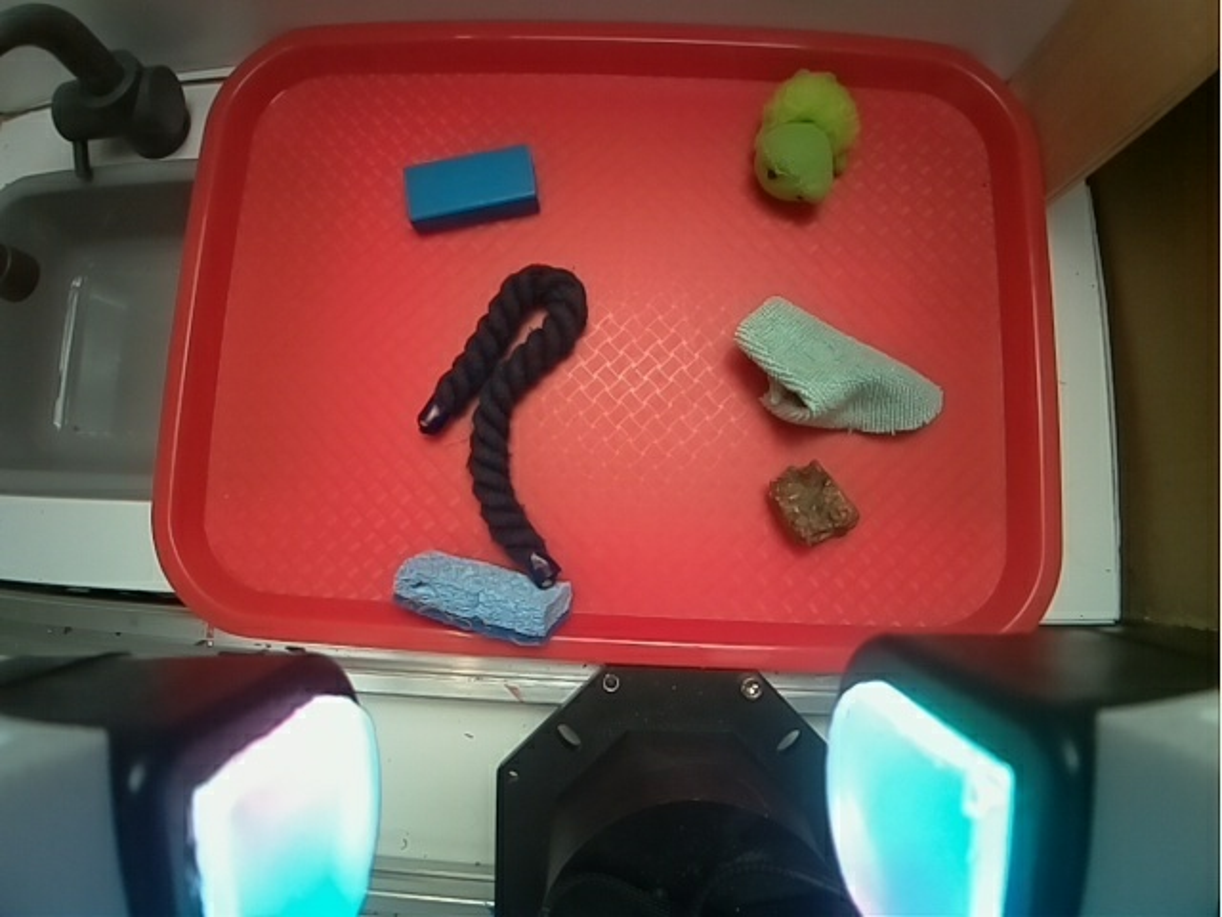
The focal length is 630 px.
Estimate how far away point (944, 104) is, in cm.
29.8
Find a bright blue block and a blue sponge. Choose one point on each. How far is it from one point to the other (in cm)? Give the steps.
Bright blue block: at (472, 186), depth: about 28.9 cm
Blue sponge: at (480, 595), depth: about 26.4 cm
Gap across the image: about 18.4 cm
Depth gap = 28.9 - 26.4 = 2.5 cm
Straight-line distance = sqrt(gap across the image^2 + depth gap^2) = sqrt(18.4^2 + 2.5^2) = 18.6 cm
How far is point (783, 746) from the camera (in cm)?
25.3
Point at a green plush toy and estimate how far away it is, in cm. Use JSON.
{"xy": [802, 132], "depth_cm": 27.2}
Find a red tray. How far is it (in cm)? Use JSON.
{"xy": [611, 42], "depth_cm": 29.1}
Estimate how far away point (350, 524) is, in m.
0.287
